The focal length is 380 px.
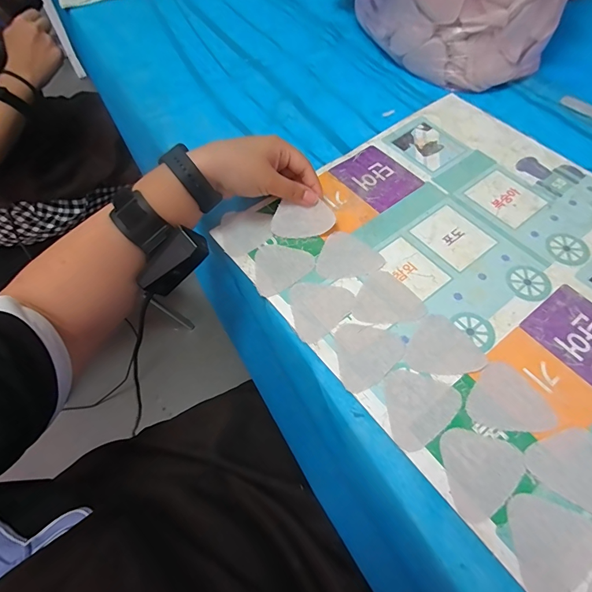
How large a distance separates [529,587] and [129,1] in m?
0.974

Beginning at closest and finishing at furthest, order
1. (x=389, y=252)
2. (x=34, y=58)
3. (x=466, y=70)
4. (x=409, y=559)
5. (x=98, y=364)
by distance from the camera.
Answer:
(x=409, y=559), (x=389, y=252), (x=466, y=70), (x=34, y=58), (x=98, y=364)

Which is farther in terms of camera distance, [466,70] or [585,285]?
[466,70]

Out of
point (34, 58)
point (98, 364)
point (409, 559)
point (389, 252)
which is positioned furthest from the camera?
point (98, 364)

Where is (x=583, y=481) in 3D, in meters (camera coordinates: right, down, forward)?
(0.208, 0.135, 0.279)

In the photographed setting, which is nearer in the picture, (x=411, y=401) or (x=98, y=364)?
(x=411, y=401)

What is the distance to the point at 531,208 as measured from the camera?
0.415m

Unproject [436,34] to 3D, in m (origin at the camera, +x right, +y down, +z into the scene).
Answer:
(0.176, -0.330, 0.491)

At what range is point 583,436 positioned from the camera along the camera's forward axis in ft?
0.963

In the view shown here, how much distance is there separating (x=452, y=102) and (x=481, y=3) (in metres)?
0.104

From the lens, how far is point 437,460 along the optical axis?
0.283 meters

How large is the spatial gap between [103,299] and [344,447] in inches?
10.05

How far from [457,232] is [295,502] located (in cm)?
33.2

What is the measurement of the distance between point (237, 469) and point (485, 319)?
0.296 metres

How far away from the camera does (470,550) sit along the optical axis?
0.257 meters

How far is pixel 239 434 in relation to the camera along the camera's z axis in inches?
16.97

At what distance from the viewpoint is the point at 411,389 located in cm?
31.1

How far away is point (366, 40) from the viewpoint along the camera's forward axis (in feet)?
1.969

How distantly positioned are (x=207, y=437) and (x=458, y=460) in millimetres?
271

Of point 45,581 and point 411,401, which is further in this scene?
point 411,401

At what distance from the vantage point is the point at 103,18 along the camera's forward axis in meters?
0.666

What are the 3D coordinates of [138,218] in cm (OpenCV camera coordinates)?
(-14.2, -6.9, 33.6)

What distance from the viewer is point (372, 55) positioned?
577 mm
